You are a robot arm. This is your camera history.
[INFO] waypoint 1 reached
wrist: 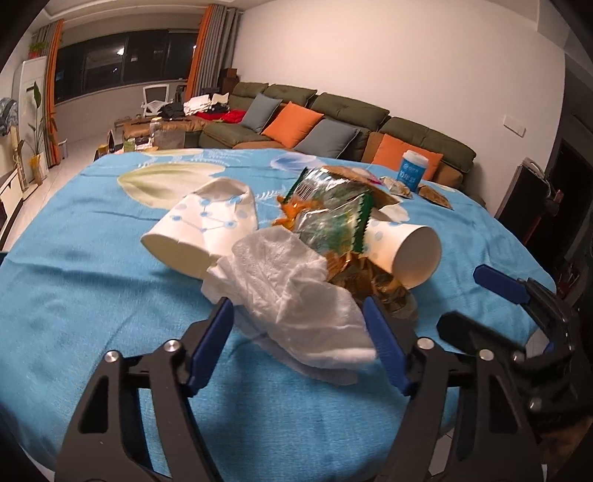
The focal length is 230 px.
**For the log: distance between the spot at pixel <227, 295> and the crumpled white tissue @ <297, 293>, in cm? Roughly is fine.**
Somewhere around 4 cm.

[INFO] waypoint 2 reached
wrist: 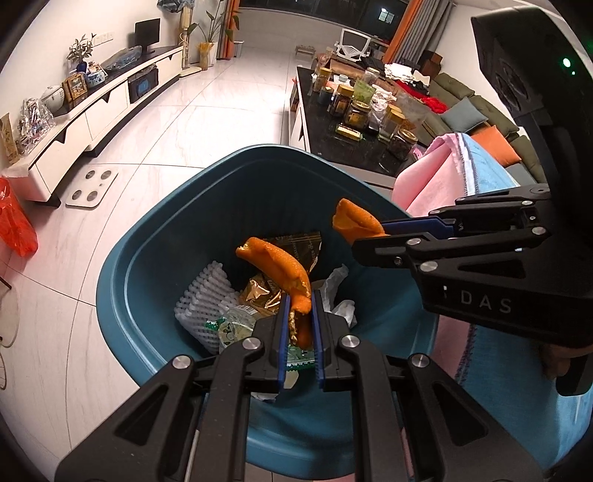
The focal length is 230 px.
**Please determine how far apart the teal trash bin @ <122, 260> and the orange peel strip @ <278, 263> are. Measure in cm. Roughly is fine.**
My estimate is 9 cm.

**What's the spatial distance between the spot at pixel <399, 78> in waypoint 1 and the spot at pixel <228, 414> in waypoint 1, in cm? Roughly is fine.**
About 200 cm.

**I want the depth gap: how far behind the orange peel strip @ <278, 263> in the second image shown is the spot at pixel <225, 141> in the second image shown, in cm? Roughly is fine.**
Around 109 cm deeper.

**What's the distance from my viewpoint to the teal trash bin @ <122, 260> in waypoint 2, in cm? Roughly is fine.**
I'd say 9 cm.

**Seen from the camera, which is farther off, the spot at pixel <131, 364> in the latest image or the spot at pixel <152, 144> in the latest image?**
The spot at pixel <152, 144> in the latest image lies farther out.

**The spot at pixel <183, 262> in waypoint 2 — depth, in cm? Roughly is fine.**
Approximately 15 cm.

